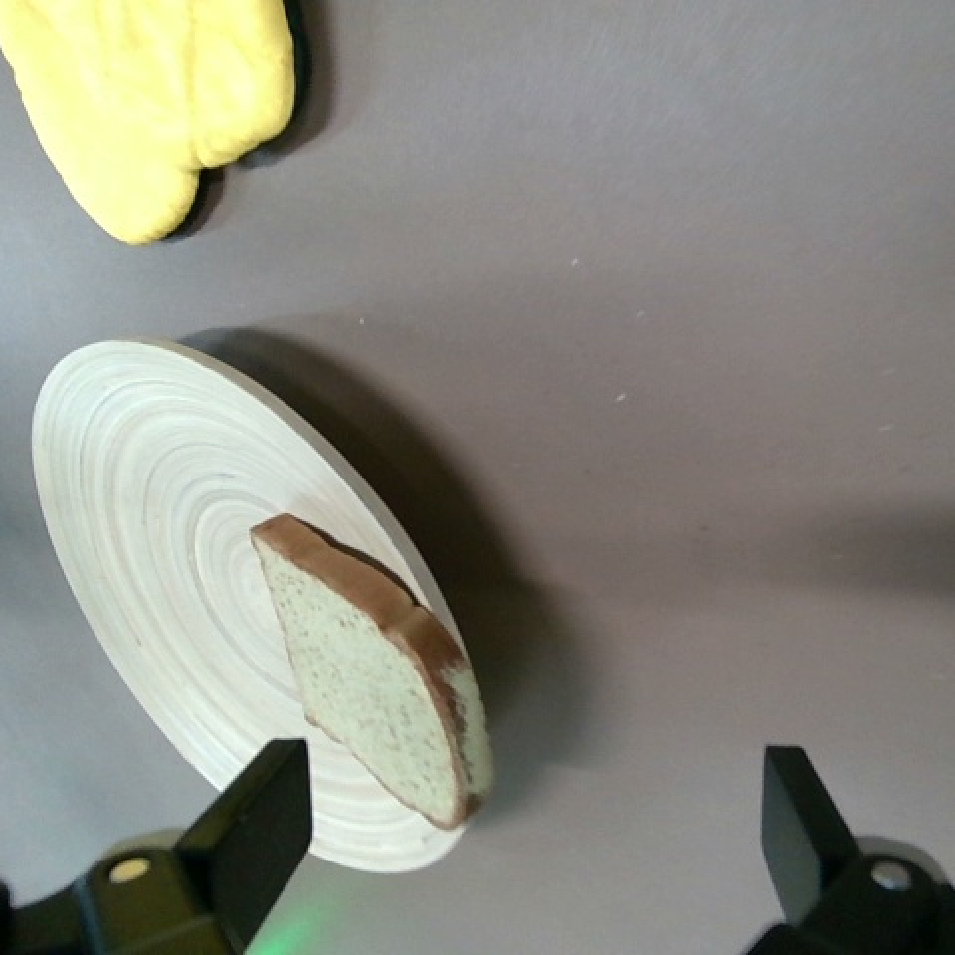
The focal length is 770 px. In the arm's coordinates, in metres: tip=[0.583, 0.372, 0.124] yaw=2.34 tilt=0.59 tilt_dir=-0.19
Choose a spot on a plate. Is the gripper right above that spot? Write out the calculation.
Plate: at (132, 518)
Going straight down, the gripper lands at: (735, 518)
Error right in the image: about -0.321 m
Error up in the image: about -0.067 m
Image right, in the arm's axes = (cos(yaw), sin(yaw)) = (cos(2.34), sin(2.34)) = (-0.696, 0.718)
Image up, in the arm's axes = (-sin(yaw), cos(yaw)) = (-0.718, -0.696)
Move = error right * image right + error up * image up = -0.321 * (-0.696, 0.718) + (-0.067) * (-0.718, -0.696) = (0.272, -0.184) m
New position = tip + move = (0.583, 0.372) + (0.272, -0.184) = (0.855, 0.188) m
Distance to move = sqrt(0.272^2 + (-0.184)^2) = 0.328 m
Lined up (within 0.02 m)? 0.328 >= 0.02, so no
